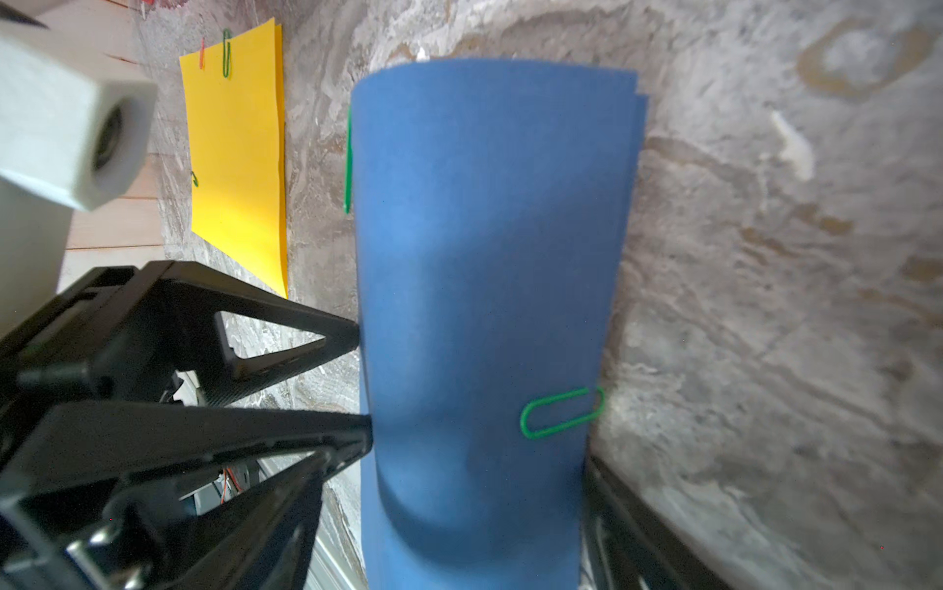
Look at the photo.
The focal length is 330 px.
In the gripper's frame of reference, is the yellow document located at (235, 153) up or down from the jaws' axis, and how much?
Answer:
up by 64 mm
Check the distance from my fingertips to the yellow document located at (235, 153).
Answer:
approximately 264 mm
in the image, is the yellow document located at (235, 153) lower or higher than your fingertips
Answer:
higher
